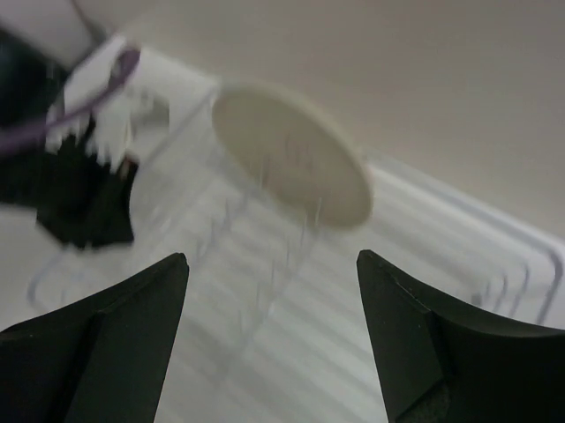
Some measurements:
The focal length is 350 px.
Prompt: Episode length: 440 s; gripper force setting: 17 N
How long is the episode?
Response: The episode is 440 s long.

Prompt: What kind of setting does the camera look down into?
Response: A white wire dish rack

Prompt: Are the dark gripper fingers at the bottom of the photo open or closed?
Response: Open

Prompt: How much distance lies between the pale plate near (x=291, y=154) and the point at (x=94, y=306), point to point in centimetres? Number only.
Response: 28.4

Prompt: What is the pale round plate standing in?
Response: A white wire rack

